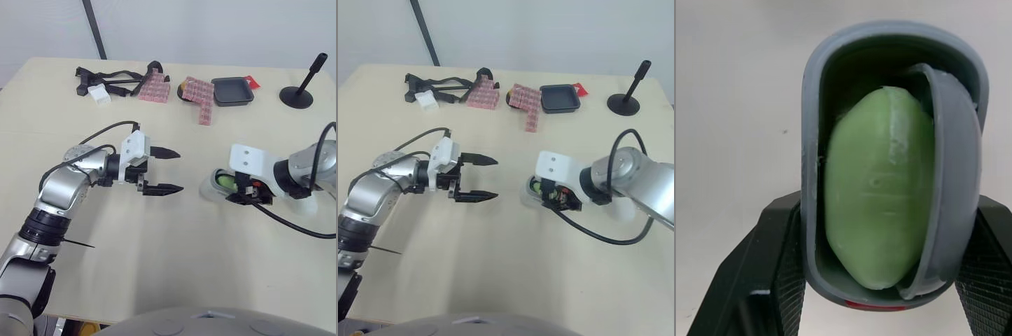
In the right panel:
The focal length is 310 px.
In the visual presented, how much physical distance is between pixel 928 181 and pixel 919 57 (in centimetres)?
2.9

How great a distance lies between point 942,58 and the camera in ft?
0.246

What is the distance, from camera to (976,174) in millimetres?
62

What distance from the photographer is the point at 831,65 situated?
6.8cm

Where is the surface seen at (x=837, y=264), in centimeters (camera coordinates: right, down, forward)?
(-0.2, 2.4, 7.6)

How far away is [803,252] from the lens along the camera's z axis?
7.3 centimetres

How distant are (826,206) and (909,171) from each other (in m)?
0.020

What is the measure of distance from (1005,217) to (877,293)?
34 millimetres

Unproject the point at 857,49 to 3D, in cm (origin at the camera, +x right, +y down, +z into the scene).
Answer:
(0.3, -2.6, 6.7)

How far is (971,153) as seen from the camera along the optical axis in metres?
0.061

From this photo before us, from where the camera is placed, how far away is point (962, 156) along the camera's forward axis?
0.060 meters

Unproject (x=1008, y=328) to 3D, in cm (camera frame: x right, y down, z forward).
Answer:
(3.3, 3.2, 6.0)

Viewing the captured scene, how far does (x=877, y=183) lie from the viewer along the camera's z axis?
62mm

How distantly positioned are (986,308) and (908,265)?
20mm

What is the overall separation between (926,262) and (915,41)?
47 millimetres

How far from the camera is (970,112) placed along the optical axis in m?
0.061

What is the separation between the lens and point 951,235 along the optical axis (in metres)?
0.063
